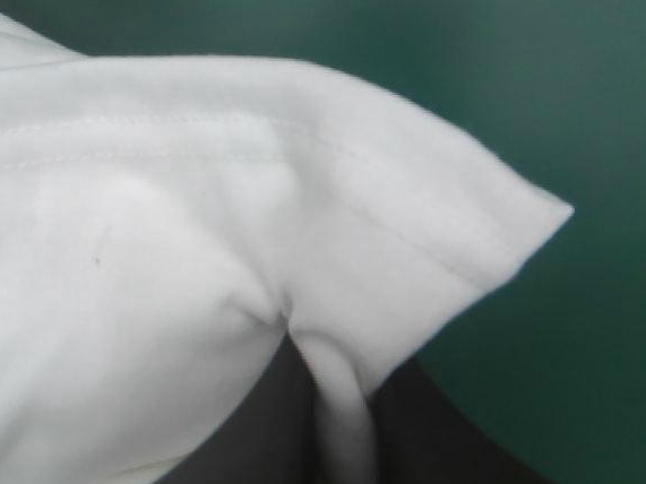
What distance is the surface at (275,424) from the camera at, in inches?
It's roughly 3.2 inches from the lens.
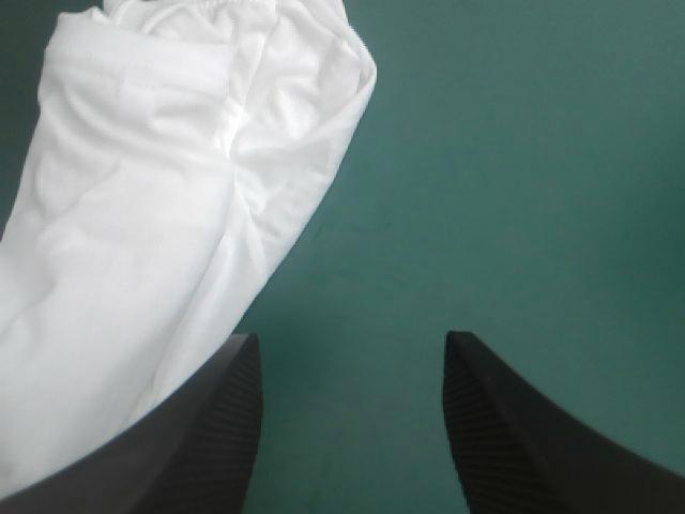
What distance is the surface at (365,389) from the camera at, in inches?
It's roughly 10.7 inches from the lens.
